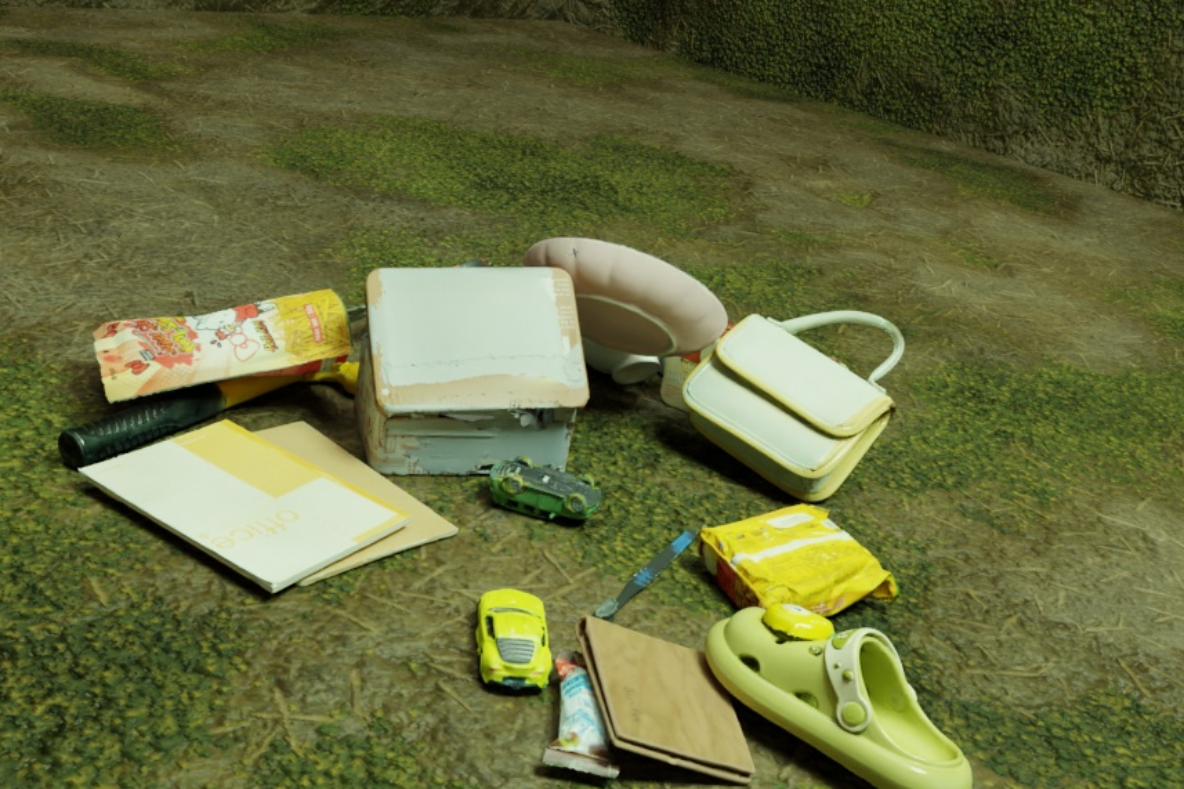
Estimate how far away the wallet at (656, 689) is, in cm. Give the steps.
Opposite edges: (581, 619), (750, 781)
Physical span ≈ 14.6 cm
Apparent span = sqrt((750 - 581)^2 + (781 - 619)^2) = 234 px
Focal length ≈ 1270 px
Depth = focal length * physical span / apparent span = 1270 * 14.6 / 234 = 79.2 cm
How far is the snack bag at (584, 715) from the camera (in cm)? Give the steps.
Opposite edges: (575, 652), (561, 768)
Physical span ≈ 7.2 cm
Apparent span = sqrt((575 - 561)^2 + (768 - 652)^2) = 117 px
Depth = focal length * physical span / apparent span = 1270 * 7.2 / 117 = 78.2 cm
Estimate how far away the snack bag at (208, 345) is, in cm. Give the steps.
Opposite edges: (97, 362), (348, 320)
Physical span ≈ 21.7 cm
Apparent span = sqrt((348 - 97)^2 + (362 - 320)^2) = 254 px
Depth = focal length * physical span / apparent span = 1270 * 21.7 / 254 = 108.5 cm
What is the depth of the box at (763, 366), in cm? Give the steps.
Opposite edges: (677, 388), (874, 388)
Physical span ≈ 19.2 cm
Apparent span = 874 - 677 = 197 px
Depth = focal length * physical span / apparent span = 1270 * 19.2 / 197 = 123.8 cm
